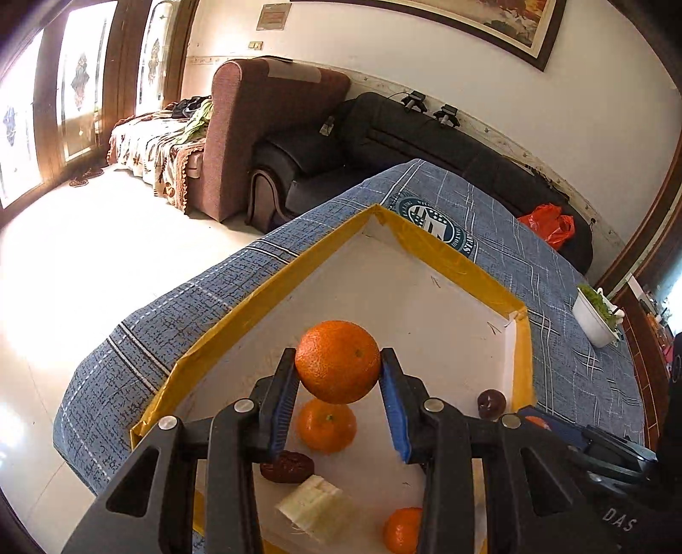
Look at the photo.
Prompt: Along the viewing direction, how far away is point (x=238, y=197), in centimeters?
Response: About 133.3 centimeters

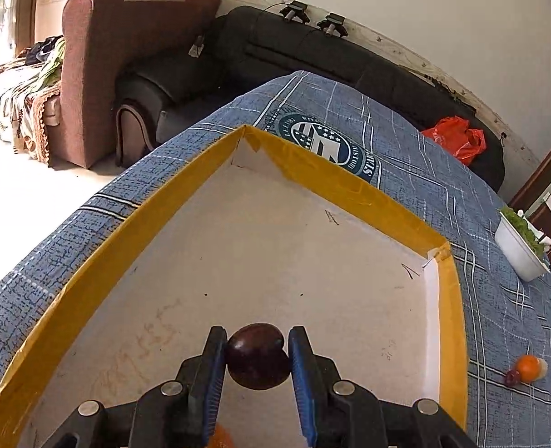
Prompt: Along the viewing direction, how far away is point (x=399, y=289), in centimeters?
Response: About 22.7 centimeters

